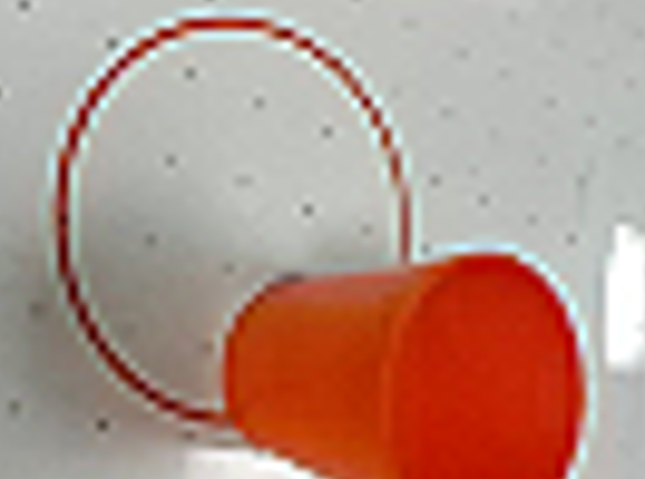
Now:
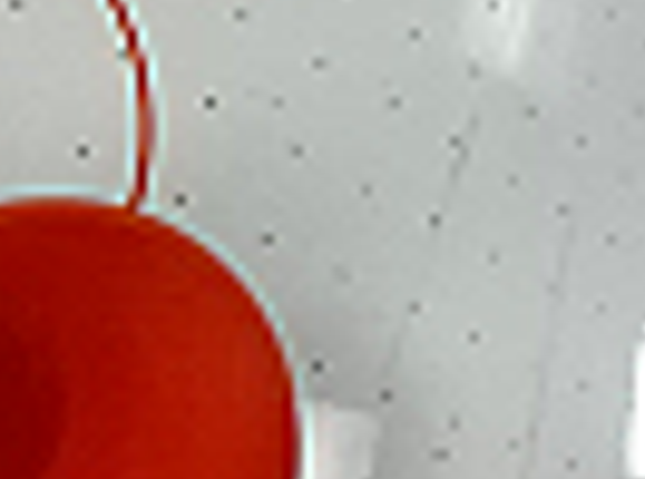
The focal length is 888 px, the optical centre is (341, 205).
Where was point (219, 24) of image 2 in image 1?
[435, 123]
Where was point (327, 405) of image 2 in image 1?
hidden
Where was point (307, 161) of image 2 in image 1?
[493, 209]
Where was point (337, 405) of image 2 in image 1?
hidden
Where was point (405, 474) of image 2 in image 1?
hidden
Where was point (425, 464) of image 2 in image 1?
hidden
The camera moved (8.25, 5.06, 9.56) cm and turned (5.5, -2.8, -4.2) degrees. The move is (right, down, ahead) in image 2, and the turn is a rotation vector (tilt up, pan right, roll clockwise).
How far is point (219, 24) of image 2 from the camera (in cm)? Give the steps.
Same point in image 1: (435, 123)
Lens distortion: small
With the camera's turn undone = (435, 123) rotated by (-5.5, 2.8, 4.2) degrees = (481, 217)
Parallax in x = 481 - 219 = 262 px
Pixels from centre = 481 - 341 = 140 px
Depth = (focal length * move right - pixels from centre * move ahead) / parallax = (888 * 8.25 - 140 * 9.56) / 262 = (7326 - 1338.4) / 262 = 5987.6 / 262 = 22.9 cm
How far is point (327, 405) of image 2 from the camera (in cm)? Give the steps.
Same point in image 1: hidden, so can't triangulate
Depth by eye: about 23.5 cm
